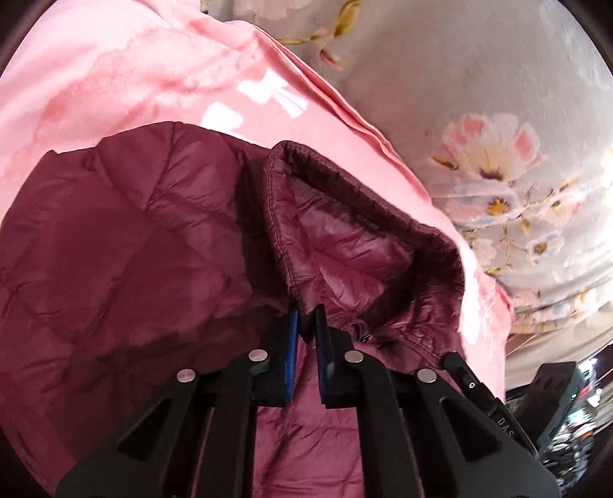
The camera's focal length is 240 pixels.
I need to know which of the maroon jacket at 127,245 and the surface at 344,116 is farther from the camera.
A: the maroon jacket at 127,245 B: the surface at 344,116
B
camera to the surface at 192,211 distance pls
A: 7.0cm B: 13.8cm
B
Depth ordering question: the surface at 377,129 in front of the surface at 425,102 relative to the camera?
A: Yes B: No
B
